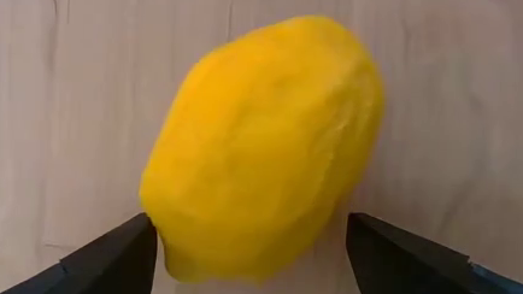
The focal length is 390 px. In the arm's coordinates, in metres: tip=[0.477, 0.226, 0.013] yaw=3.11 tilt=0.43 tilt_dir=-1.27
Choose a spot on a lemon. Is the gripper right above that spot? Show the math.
Lemon: at (260, 151)
Going straight down, the gripper lands at: (257, 235)
Error right in the image ≈ 0.002 m
Error up in the image ≈ 0.021 m
Image right, in the arm's axes = (cos(yaw), sin(yaw)) = (cos(3.11), sin(3.11)) = (-1.000, 0.032)
Image up, in the arm's axes = (-sin(yaw), cos(yaw)) = (-0.032, -1.000)
Move = error right * image right + error up * image up = 0.002 * (-1.000, 0.032) + 0.021 * (-0.032, -1.000) = (-0.003, -0.021) m
New position = tip + move = (0.477, 0.226) + (-0.003, -0.021) = (0.474, 0.205) m
Length of the move = sqrt((-0.003)^2 + (-0.021)^2) = 0.021 m
Lined up (within 0.02 m)? 0.021 >= 0.02, so no
